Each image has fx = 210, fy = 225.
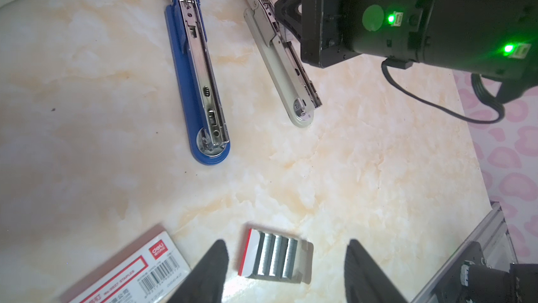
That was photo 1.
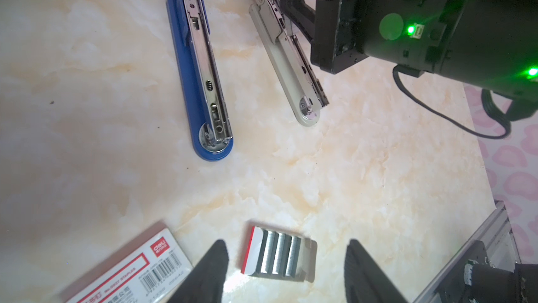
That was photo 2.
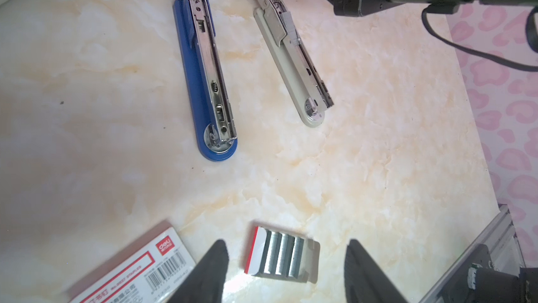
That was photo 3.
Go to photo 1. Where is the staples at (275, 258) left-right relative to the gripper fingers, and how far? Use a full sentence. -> Lining my fingers up with the staples at (275, 258) takes a sideways move of 0.009 m to the left.
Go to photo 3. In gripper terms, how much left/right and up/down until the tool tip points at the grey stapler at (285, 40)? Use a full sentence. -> The horizontal and vertical correction to target the grey stapler at (285, 40) is 0.004 m to the right and 0.065 m up.
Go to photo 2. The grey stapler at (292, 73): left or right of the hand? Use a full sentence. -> The grey stapler at (292, 73) is positioned to the gripper's right.
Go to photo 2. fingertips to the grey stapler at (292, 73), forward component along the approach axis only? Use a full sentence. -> For the fingertips to be even with the grey stapler at (292, 73), the arm must advance 0.211 m.
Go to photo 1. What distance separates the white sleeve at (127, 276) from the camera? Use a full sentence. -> Relative to the camera, the white sleeve at (127, 276) sits at a depth of 0.153 m.
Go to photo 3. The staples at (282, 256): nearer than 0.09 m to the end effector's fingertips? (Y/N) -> N.
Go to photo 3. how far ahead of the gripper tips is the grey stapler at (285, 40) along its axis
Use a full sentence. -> In the gripper's forward direction, the gap from the tips to the grey stapler at (285, 40) measures 0.205 m.
